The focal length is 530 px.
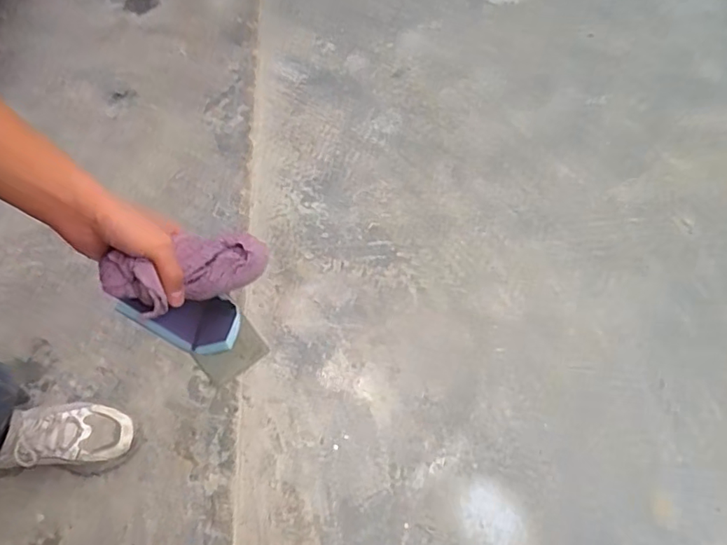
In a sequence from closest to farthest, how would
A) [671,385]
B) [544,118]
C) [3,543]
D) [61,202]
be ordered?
[61,202], [3,543], [671,385], [544,118]

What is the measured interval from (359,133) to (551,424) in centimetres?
72.4

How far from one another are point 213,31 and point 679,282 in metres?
1.158

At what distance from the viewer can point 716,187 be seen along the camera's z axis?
109.6cm

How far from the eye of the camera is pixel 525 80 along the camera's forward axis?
1.231 metres

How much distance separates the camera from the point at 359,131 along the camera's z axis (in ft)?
3.943

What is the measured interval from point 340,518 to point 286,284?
42.4 centimetres

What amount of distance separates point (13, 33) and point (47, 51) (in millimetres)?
130

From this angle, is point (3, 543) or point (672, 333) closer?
point (3, 543)

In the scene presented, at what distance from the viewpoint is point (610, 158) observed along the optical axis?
1135mm

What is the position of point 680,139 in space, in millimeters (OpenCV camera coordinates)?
(686, -287, 1153)

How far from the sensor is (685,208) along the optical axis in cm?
107.0

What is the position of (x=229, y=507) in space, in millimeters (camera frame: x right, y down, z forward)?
(-206, 361, 819)

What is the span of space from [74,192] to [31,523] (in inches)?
24.89

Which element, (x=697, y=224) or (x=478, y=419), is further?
(x=697, y=224)

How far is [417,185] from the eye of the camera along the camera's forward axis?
1.130m

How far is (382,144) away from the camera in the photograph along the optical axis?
1.177 m

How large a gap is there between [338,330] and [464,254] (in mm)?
292

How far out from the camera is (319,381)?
36.38 inches

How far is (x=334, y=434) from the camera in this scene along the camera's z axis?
2.894 ft

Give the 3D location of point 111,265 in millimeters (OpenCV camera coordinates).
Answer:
(-222, -6, 471)

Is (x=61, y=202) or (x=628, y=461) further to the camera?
(x=628, y=461)

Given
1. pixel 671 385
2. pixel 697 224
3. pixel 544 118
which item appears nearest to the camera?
pixel 671 385
